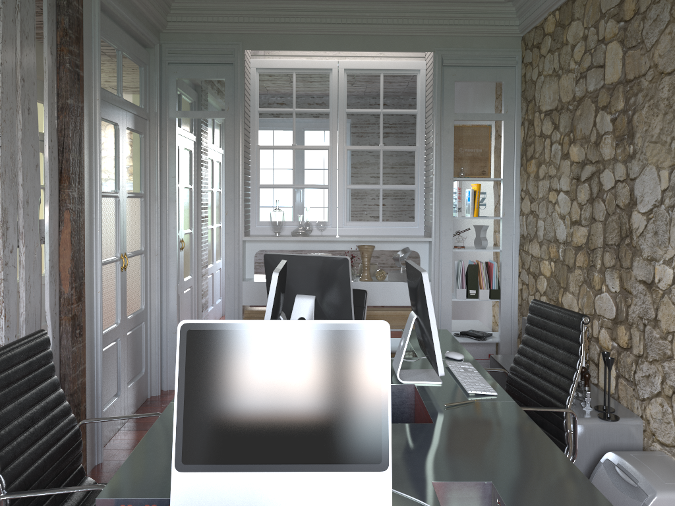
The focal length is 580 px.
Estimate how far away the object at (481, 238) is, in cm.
473.0
